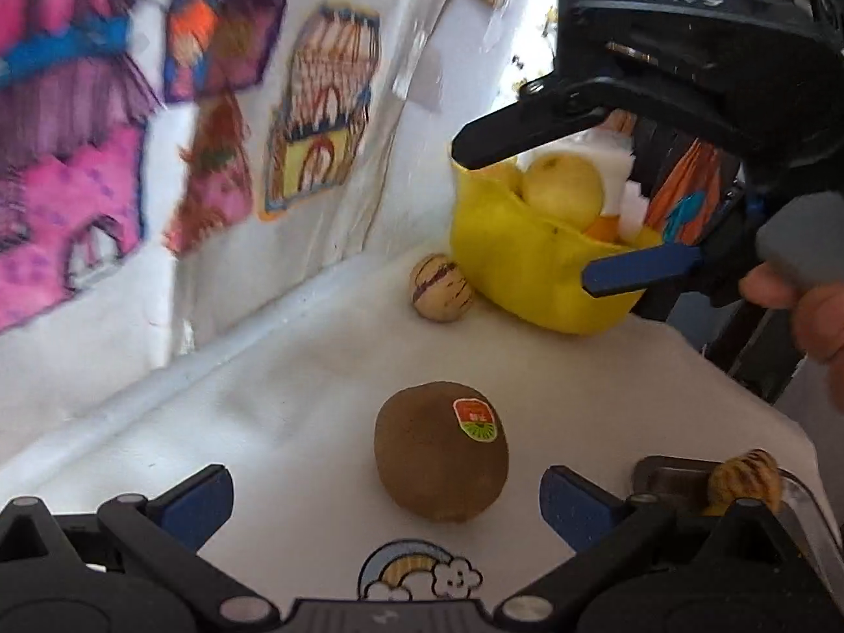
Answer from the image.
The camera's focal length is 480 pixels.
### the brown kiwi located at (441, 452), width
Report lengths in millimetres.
The brown kiwi located at (441, 452): about 55 millimetres.

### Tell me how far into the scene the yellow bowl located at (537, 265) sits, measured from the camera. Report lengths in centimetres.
32.4 centimetres.

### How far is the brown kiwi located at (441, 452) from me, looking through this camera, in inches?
Roughly 7.2 inches.

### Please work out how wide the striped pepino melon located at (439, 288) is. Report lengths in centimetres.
I'd say 4.1 centimetres.

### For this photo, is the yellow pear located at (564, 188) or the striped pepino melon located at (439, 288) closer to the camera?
The yellow pear, by the look of it.

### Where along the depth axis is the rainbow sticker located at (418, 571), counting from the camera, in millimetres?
I'd estimate 180 millimetres.

